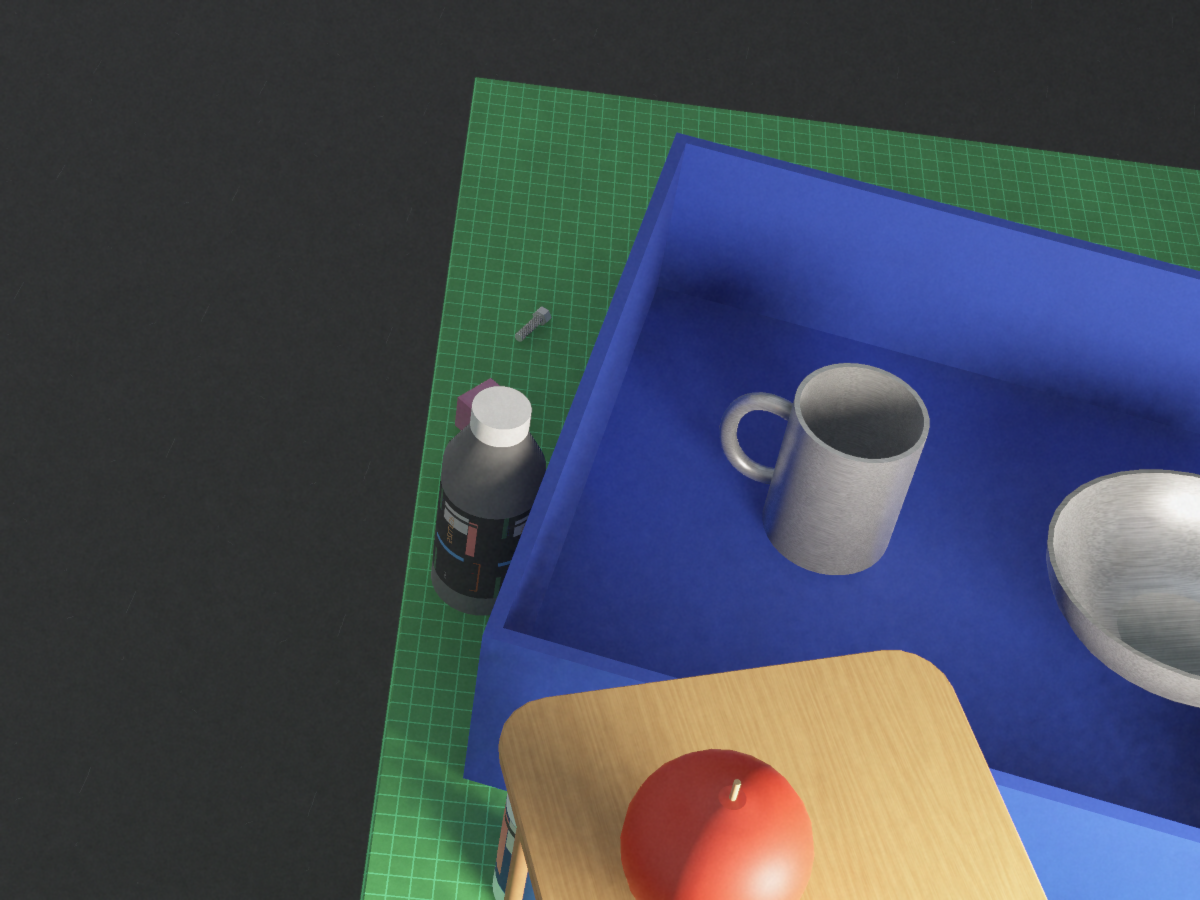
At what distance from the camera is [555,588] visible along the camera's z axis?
1.111 meters

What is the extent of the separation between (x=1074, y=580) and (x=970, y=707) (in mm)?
89

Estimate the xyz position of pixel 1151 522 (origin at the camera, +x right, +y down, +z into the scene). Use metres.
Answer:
(0.307, 0.040, 1.123)

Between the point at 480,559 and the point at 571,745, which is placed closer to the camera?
the point at 571,745

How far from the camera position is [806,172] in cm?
119.8

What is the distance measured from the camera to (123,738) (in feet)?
6.511

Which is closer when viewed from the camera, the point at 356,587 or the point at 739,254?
the point at 739,254

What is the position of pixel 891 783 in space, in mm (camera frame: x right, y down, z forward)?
(118, 135, 815)

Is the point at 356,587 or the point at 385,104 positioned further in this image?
the point at 385,104

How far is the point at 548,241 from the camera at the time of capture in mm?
1308

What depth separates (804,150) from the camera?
1406mm

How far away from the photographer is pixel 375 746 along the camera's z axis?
6.611 feet

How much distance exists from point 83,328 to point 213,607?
0.441 m

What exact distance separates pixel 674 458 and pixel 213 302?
1.333m

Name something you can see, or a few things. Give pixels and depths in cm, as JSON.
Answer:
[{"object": "mug", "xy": [824, 484], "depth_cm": 109.3}, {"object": "bottle", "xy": [485, 500], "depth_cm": 102.6}]

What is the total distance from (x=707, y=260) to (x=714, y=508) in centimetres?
18.0

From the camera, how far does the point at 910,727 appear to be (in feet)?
2.739

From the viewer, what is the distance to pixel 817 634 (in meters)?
1.113
